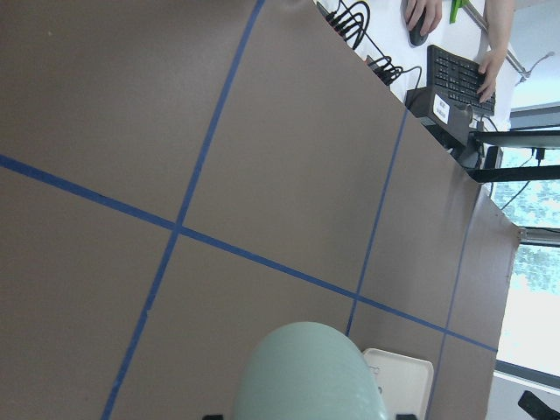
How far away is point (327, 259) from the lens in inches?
25.73

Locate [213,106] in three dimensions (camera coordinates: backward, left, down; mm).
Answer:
(-514, 85, -133)

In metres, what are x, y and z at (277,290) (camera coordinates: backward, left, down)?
(-0.587, 0.003, 0.113)

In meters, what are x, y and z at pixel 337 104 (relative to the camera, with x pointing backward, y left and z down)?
(-0.663, -0.093, -0.175)

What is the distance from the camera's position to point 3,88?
1.221ft

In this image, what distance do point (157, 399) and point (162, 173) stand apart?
0.263m

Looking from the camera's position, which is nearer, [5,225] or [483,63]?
[5,225]

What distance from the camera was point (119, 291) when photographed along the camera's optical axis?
1.449 ft

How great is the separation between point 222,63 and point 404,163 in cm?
42.5

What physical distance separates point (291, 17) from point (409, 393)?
0.723 metres

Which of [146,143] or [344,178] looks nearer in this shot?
[146,143]

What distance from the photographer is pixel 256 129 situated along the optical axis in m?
0.558

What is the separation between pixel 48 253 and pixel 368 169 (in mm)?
513

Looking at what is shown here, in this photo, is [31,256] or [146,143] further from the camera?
[146,143]

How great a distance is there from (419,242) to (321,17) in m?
0.469

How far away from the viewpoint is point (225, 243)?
52.9 cm

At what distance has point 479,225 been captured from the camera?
1001mm

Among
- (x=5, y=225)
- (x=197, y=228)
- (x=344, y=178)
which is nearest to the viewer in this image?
(x=5, y=225)

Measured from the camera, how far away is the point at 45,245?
0.396 m

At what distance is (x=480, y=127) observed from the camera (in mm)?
1143

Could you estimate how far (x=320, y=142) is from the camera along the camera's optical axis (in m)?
0.639

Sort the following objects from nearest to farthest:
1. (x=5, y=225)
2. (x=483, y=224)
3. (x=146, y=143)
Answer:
(x=5, y=225) → (x=146, y=143) → (x=483, y=224)

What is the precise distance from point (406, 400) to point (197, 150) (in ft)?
2.126
